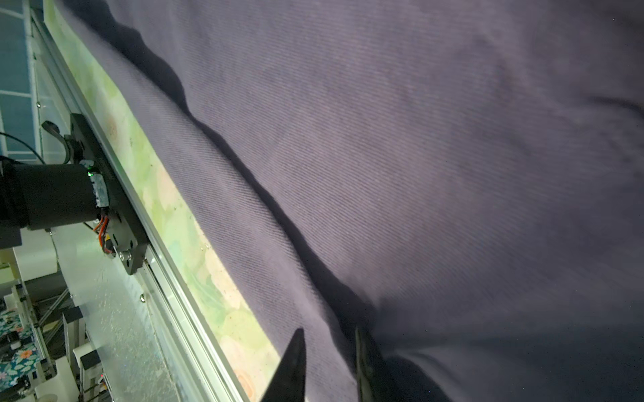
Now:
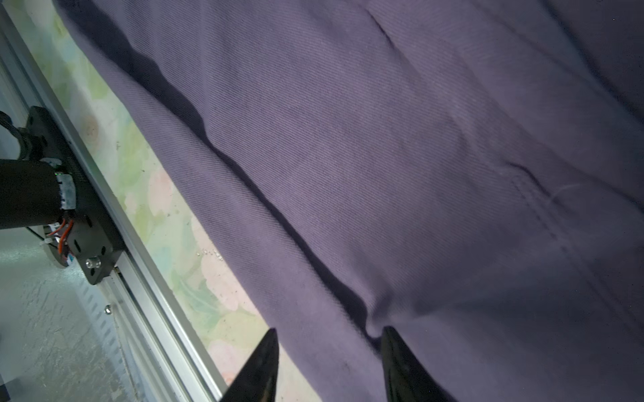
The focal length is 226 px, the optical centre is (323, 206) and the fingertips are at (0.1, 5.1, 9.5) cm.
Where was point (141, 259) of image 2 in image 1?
[161, 253]
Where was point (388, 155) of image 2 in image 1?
[386, 115]
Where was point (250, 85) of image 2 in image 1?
[222, 51]
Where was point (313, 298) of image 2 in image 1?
[307, 303]
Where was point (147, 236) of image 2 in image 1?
[162, 230]
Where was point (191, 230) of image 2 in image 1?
[193, 224]
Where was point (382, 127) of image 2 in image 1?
[376, 74]
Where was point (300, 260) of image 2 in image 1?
[289, 256]
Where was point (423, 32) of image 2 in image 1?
out of view
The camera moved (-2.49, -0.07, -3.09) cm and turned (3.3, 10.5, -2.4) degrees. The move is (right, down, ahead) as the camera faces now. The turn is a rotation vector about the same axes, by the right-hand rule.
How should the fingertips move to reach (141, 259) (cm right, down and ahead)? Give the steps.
Same point in image 1: (161, 253)
Lens distortion: small
With the camera's turn undone = (161, 253) rotated by (-3.3, -10.5, 2.4) degrees = (82, 267)
Disparity in x = 82 - 141 = -59 px
Pixels from centre = 82 - 323 = -241 px
Depth = (focal length * move right - pixels from centre * move ahead) / disparity = (226 * (-2.49) - (-241) * (-3.09)) / (-59) = (-562.74 - 744.69) / (-59) = -1307.43 / (-59) = 22.2 cm
Right of the camera ~ -17.9 cm
Down from the camera ~ 4.9 cm
From the fingertips = (right, down, depth) - fingertips = (-17.9, 4.9, 22.2) - (0.1, 5.1, 9.5) = (-18.0, -0.2, 12.7) cm
Between the fingers? no
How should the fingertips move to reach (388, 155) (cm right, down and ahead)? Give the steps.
Same point in image 1: (386, 115)
Lens distortion: small
With the camera's turn undone = (386, 115) rotated by (-3.3, -10.5, 2.4) degrees = (346, 134)
Disparity in x = 346 - 388 = -42 px
Pixels from centre = 346 - 323 = 23 px
Depth = (focal length * move right - pixels from centre * move ahead) / disparity = (226 * (-2.49) - 23 * (-3.09)) / (-42) = (-562.74 - (-71.07)) / (-42) = -491.67 / (-42) = 11.7 cm
Right of the camera ~ 3.4 cm
Down from the camera ~ -2.4 cm
From the fingertips = (right, down, depth) - fingertips = (3.4, -2.4, 11.7) - (0.1, 5.1, 9.5) = (3.3, -7.5, 2.2) cm
Between the fingers? no
